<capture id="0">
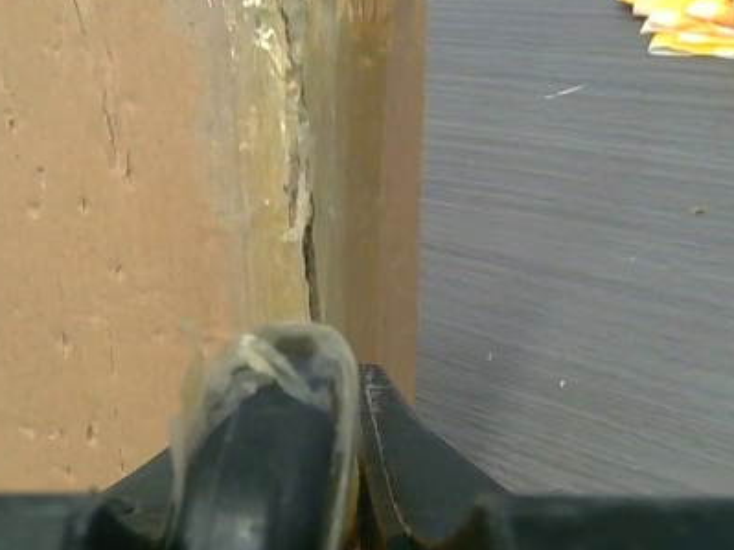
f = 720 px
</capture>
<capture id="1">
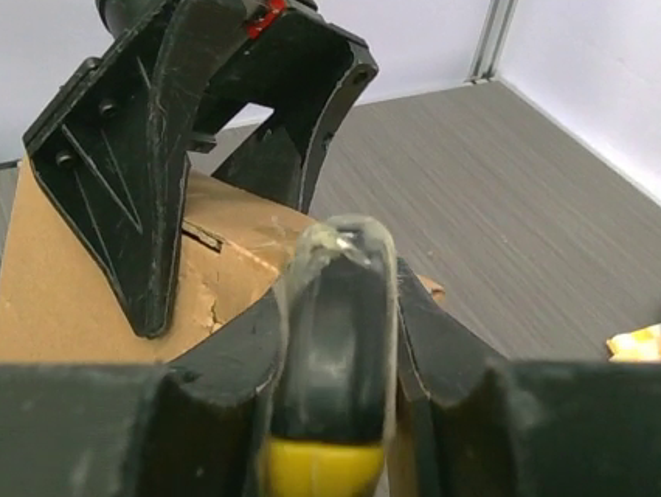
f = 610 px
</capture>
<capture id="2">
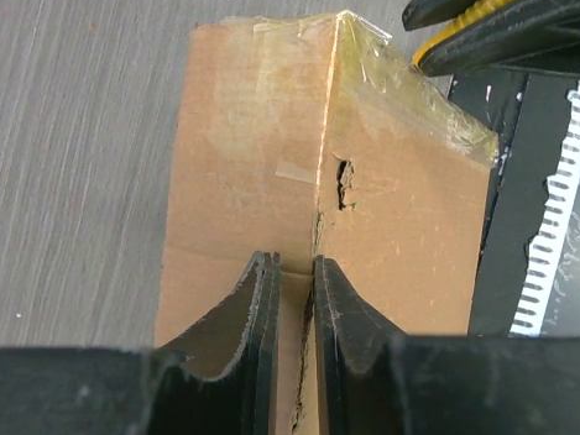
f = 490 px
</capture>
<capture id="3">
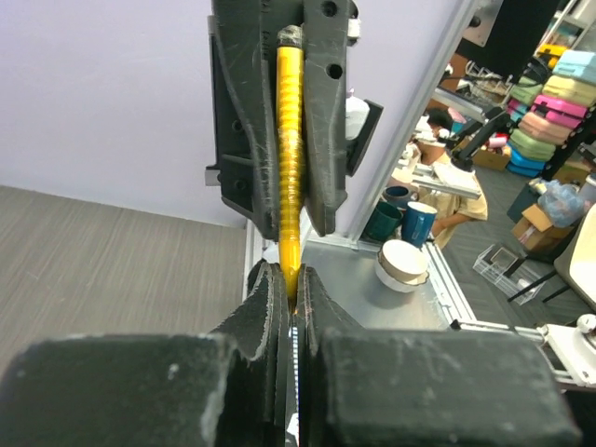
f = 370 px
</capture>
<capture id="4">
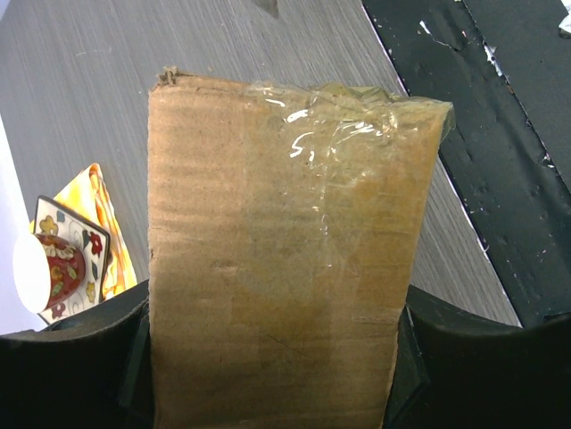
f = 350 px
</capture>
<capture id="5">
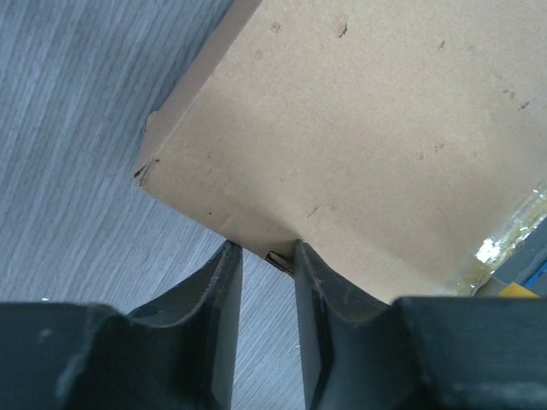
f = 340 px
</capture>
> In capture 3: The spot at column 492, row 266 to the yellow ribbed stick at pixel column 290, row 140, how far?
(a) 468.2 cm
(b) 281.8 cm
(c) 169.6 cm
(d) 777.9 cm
b
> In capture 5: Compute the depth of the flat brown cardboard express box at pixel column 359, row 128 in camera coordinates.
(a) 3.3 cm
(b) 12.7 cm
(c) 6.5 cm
b
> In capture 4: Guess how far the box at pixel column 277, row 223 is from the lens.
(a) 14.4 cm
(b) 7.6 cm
b
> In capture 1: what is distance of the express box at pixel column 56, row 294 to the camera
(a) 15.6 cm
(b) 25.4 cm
b
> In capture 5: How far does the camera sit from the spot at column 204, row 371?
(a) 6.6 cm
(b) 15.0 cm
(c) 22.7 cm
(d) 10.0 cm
a
